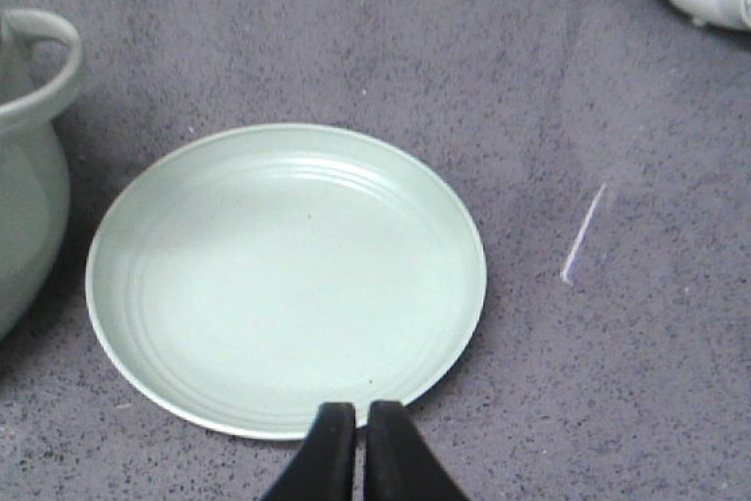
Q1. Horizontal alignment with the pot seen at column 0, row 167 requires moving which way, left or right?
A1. Left

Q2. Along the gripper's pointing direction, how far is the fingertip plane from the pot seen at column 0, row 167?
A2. 6.8 in

